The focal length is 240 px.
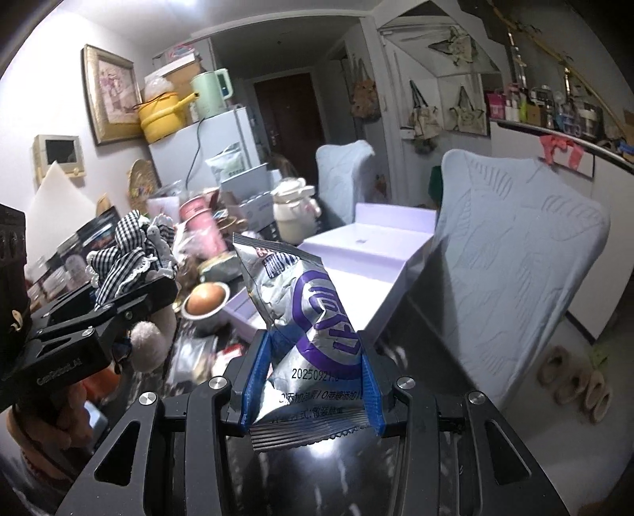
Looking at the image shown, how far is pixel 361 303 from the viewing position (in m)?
0.40

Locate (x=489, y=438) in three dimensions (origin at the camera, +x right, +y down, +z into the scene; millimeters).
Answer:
(54, 51, 46)

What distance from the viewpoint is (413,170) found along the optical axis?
1916 mm

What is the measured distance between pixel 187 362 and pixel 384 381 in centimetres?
34.5

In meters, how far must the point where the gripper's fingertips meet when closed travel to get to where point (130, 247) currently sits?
0.14

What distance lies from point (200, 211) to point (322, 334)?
60.4cm

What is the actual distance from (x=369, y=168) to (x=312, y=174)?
3438mm

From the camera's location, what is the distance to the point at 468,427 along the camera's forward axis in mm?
50

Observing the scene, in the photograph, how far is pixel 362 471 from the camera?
0.19 meters

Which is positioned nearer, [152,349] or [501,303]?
[152,349]

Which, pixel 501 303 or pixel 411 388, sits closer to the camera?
pixel 411 388

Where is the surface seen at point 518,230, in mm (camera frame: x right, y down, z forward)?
(415, -82, 357)

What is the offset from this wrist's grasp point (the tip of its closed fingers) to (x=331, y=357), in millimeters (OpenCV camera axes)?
(6, -4, -41)

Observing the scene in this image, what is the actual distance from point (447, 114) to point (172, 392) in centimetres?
259.6

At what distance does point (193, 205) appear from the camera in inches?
22.71

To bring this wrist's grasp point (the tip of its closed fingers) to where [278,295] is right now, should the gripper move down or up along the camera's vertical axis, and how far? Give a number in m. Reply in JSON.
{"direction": "up", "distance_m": 0.025}

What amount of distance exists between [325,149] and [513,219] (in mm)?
736

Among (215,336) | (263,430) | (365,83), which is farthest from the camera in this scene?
(365,83)

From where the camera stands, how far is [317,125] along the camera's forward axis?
11.303ft

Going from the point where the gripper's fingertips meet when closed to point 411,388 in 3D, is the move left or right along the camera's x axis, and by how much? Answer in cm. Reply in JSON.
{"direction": "right", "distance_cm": 3.3}

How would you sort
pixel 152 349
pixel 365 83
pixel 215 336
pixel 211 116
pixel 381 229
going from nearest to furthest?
pixel 152 349, pixel 215 336, pixel 381 229, pixel 211 116, pixel 365 83

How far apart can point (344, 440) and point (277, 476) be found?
88 mm

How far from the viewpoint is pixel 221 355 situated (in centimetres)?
36.0

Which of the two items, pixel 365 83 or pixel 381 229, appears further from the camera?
pixel 365 83

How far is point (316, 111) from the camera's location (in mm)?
3324

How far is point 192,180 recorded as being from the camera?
102.6 centimetres

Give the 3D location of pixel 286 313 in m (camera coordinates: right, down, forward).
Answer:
(-0.011, 0.019, 0.106)
